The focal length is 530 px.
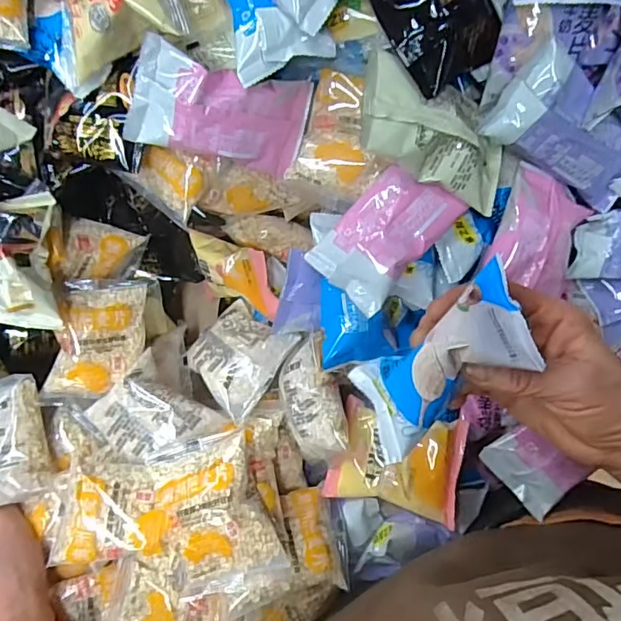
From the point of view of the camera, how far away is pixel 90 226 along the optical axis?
0.438 meters

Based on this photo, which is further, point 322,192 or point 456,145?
point 322,192

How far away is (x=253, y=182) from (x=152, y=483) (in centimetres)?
24.1

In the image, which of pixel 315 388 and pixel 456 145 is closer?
pixel 456 145

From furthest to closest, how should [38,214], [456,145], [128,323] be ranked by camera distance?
[128,323]
[38,214]
[456,145]

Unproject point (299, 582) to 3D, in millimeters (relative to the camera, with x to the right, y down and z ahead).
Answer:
(-8, 202, 393)

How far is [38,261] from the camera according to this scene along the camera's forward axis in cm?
39.5

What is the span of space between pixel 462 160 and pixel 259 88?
142 millimetres

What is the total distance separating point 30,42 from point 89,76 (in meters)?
0.054

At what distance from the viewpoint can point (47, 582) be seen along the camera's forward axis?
426 millimetres

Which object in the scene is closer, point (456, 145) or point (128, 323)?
point (456, 145)

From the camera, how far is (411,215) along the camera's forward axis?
361mm

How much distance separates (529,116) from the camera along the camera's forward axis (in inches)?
13.22

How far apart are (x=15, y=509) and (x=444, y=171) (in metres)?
0.431

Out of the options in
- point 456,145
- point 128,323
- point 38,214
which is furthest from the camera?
point 128,323

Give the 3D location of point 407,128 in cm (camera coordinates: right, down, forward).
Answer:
(6.0, -11.3, 32.8)

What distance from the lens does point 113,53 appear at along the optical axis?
1.131 feet

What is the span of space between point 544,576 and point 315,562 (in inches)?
7.28

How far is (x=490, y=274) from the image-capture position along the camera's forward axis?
0.911 feet

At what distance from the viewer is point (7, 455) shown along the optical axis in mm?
417

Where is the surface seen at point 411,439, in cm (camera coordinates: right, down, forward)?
(5.6, 7.1, 29.2)

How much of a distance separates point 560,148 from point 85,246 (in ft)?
1.168

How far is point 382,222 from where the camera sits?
359 millimetres
